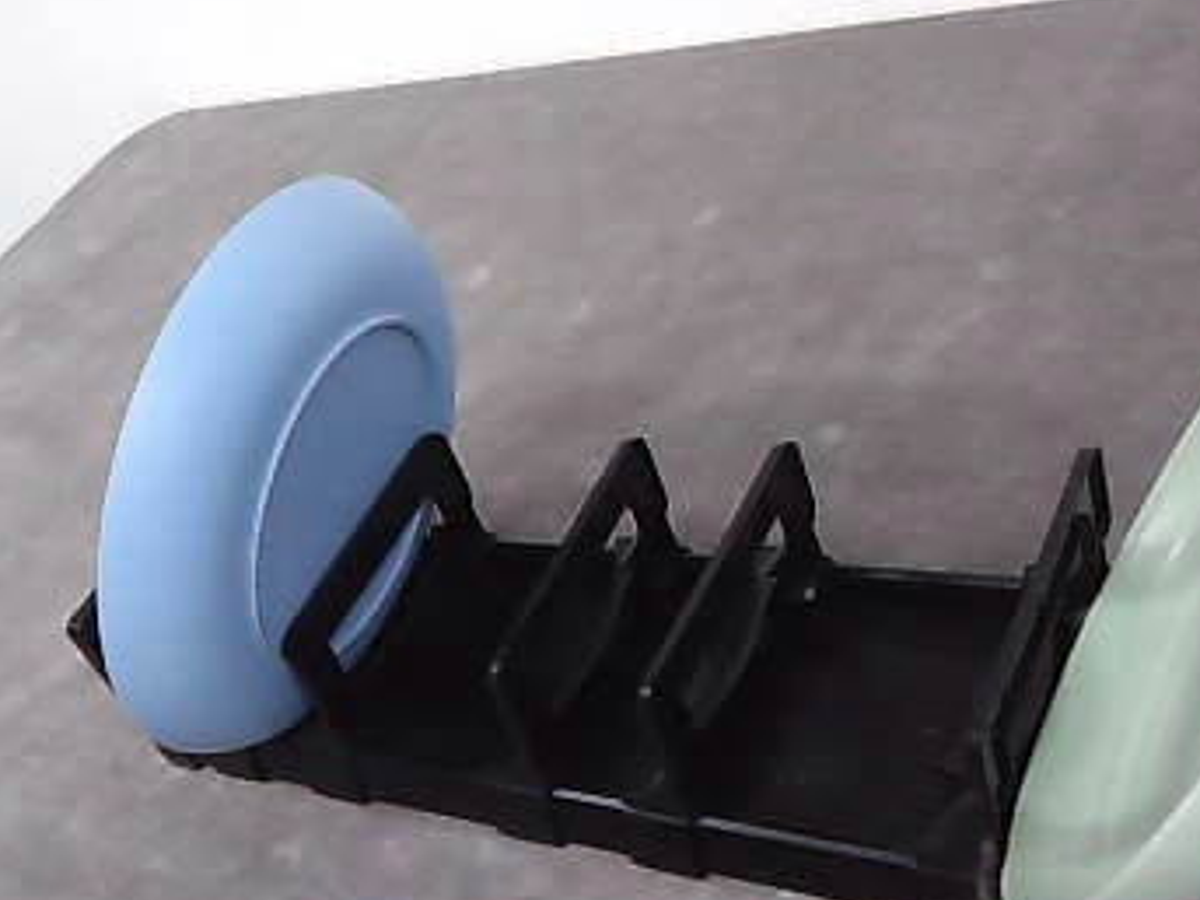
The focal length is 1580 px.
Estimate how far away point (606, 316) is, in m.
0.707
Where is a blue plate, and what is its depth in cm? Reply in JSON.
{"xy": [299, 376], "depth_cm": 47.0}
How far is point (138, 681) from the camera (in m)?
0.484
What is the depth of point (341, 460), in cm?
51.4
